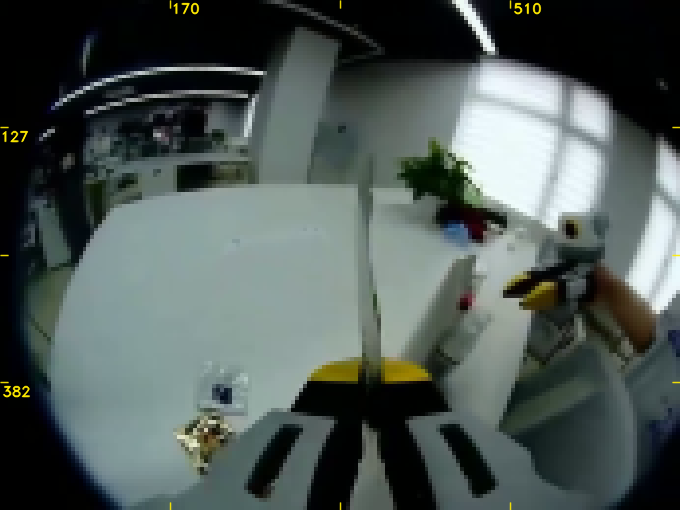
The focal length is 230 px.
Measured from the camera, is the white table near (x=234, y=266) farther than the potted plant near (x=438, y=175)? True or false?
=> false
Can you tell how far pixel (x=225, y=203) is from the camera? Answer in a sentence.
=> I'd estimate 66.6 centimeters.
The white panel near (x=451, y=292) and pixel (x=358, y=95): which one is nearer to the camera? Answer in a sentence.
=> The white panel near (x=451, y=292) is the nearer one.
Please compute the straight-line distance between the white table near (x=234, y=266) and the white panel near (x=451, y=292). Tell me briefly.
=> About 38.3 centimeters apart.
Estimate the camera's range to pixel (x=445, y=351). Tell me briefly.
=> Depth: 20.6 centimeters.
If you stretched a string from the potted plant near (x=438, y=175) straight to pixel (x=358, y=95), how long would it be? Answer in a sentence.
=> The distance is about 249.4 centimeters.
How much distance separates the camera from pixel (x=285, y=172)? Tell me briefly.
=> Approximately 252.3 centimeters.
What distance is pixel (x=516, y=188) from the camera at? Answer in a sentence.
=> Pixel (x=516, y=188) sits about 172.8 centimeters away.
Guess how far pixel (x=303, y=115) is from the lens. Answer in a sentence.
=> Pixel (x=303, y=115) sits about 219.5 centimeters away.
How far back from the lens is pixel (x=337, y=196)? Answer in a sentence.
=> It's about 105.7 centimeters away.
